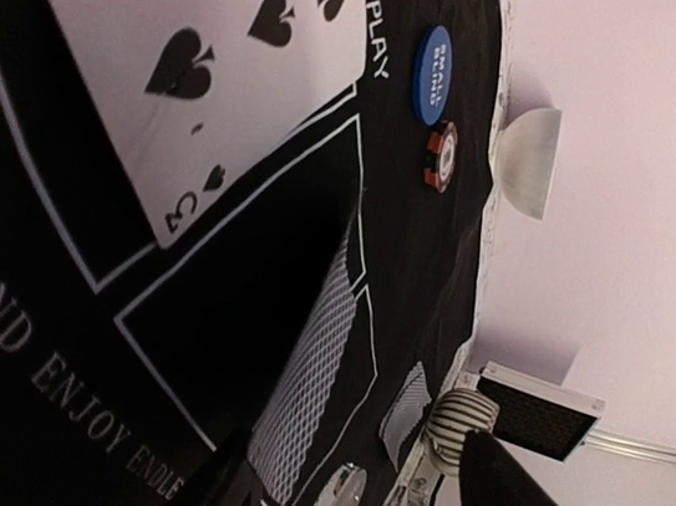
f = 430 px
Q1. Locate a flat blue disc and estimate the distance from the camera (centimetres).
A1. (433, 73), 18.5 centimetres

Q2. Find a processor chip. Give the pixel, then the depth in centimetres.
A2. I'd need a view that shows the processor chip, and this one doesn't.

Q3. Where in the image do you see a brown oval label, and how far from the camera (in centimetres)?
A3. I can't tell, because I don't see any brown oval label.

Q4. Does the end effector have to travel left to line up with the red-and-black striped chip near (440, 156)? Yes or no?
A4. No.

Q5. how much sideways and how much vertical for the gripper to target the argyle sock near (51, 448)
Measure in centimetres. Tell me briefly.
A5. The camera can't see the argyle sock from here.

